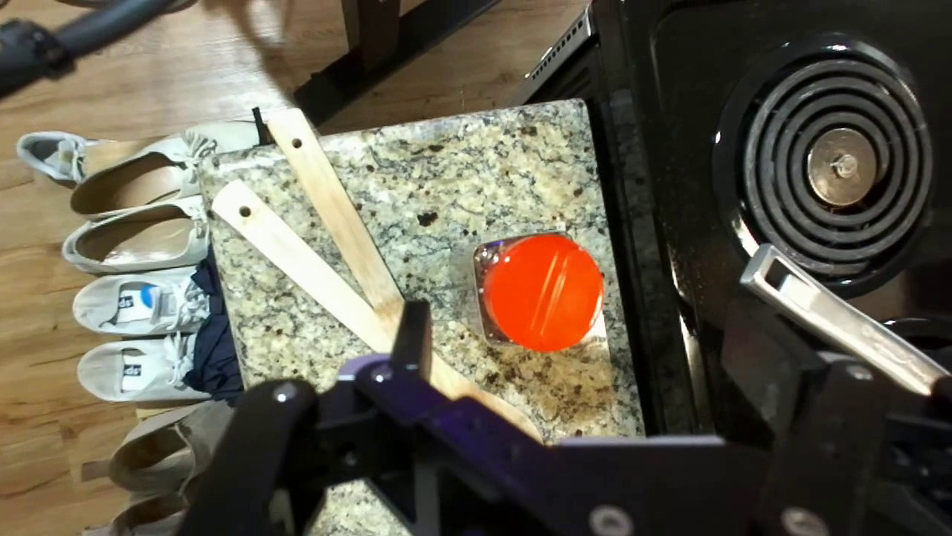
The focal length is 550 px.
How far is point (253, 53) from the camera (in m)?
1.19
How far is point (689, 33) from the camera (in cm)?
36.3
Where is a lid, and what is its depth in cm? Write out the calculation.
Pixel: (543, 293)
Edge pixels: (509, 338), (580, 246)
Size in pixels = √((580 − 509)² + (338 − 246)²) = 116 px
Actual size ≈ 5.5 cm
Depth = focal length × actual size / size in pixels = 550 × 5.5 / 116 = 26.1 cm
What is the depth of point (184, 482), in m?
0.65
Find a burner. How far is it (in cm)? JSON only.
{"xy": [843, 165], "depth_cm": 37.3}
